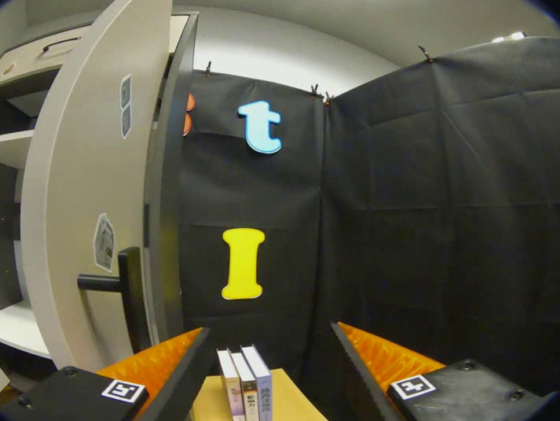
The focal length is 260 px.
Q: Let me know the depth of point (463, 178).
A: approx. 624 mm
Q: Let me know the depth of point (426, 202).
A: approx. 743 mm
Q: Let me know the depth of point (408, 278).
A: approx. 768 mm
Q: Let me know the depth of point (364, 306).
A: approx. 920 mm
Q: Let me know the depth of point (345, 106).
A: approx. 1122 mm
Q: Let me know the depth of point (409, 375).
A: approx. 72 mm
